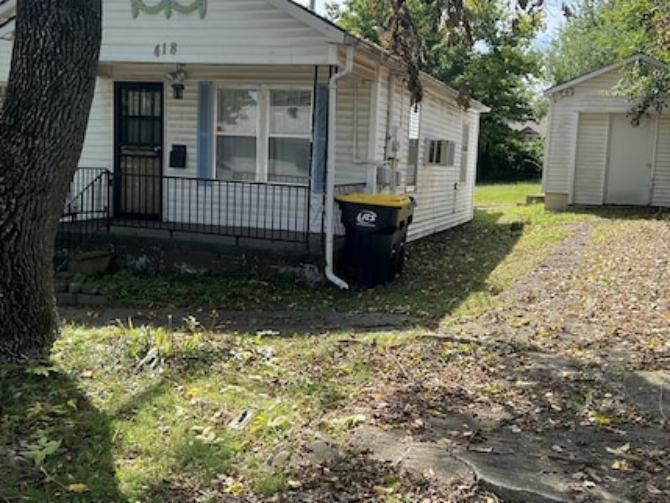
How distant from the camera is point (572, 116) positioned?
58.2 feet

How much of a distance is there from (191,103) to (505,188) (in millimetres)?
20754

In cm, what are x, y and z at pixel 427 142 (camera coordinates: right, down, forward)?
(182, -214, 1358)

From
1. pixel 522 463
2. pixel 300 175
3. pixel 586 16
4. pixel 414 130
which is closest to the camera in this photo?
pixel 522 463

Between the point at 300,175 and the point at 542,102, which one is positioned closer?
the point at 300,175

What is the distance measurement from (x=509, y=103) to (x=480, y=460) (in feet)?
101

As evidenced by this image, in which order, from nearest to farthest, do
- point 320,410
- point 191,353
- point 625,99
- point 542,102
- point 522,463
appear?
point 522,463
point 320,410
point 191,353
point 625,99
point 542,102

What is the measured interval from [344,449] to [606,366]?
240cm

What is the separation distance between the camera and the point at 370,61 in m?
9.78

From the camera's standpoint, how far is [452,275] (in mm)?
10348

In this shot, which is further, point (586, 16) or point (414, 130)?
point (586, 16)

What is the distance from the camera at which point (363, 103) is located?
10530 millimetres

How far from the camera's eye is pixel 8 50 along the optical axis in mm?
11766

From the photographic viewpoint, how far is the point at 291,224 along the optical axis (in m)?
10.7

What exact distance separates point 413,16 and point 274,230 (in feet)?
12.3

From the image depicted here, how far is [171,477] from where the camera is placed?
10.7ft

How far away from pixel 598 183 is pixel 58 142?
52.0 feet

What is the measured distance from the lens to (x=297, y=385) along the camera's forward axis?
4.58 metres

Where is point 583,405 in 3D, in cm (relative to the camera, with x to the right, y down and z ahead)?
(149, 92, 415)

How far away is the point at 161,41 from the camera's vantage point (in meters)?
9.58

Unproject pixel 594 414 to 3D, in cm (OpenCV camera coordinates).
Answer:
(150, 94, 399)

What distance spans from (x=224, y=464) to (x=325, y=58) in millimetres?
6465

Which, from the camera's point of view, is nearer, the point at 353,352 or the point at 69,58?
the point at 69,58
